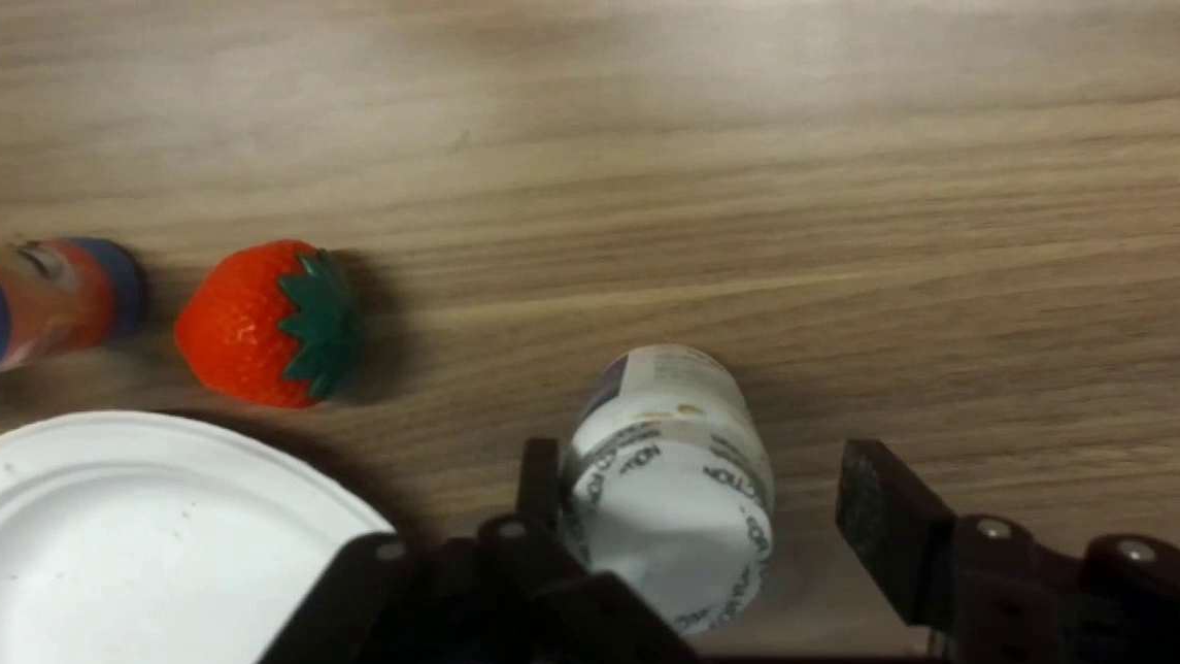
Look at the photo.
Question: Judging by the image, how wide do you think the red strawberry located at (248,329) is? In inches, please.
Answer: 1.8 inches

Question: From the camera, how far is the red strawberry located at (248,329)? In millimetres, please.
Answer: 187 millimetres

